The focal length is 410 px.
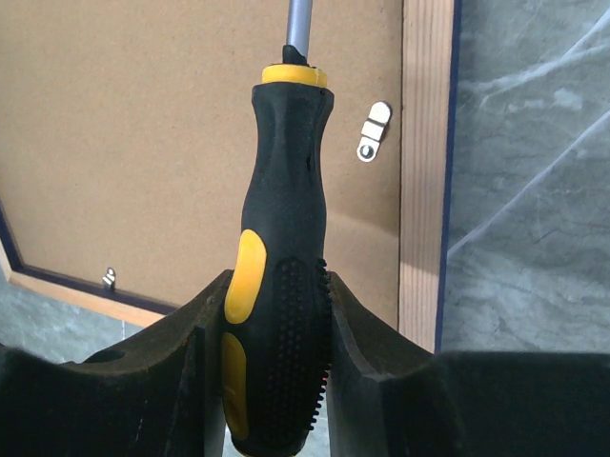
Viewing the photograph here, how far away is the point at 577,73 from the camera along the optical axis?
13.0cm

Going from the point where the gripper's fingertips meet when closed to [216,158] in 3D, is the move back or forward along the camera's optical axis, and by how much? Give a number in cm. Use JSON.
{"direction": "forward", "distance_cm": 4.7}

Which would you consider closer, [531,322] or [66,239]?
[531,322]

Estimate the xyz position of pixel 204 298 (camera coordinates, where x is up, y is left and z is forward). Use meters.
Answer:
(-0.019, 0.027, 0.111)

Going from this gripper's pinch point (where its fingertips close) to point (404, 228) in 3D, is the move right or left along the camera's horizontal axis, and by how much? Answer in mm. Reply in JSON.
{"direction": "right", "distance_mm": 48}

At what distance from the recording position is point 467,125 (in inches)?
5.93

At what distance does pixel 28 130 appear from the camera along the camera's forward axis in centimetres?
25.6

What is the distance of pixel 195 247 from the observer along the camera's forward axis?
225 mm

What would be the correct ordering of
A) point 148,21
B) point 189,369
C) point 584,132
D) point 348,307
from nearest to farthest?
1. point 189,369
2. point 348,307
3. point 584,132
4. point 148,21

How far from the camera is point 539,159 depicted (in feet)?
0.473

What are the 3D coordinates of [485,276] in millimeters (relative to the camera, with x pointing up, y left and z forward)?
(-19, -73, 169)

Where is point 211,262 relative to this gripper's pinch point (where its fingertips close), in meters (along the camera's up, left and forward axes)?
(0.000, 0.042, 0.076)

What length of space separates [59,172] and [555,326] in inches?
11.06

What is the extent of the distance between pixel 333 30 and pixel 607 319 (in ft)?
0.482

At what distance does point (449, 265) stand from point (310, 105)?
0.332ft

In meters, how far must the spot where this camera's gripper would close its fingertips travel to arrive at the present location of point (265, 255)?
0.045

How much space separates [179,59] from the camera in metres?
0.184

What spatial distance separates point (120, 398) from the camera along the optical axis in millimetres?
47

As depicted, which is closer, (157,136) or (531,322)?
(531,322)

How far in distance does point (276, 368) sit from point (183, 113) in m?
0.138

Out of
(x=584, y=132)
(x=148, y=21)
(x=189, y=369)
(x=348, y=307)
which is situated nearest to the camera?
(x=189, y=369)

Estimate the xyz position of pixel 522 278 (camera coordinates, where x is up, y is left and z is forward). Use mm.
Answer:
(-20, -85, 163)

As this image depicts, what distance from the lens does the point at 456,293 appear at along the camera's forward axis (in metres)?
0.178

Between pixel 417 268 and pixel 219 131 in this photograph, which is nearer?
pixel 417 268

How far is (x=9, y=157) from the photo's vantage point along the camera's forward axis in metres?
0.278

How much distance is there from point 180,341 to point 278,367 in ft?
0.105

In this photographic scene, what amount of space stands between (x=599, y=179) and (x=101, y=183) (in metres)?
0.242
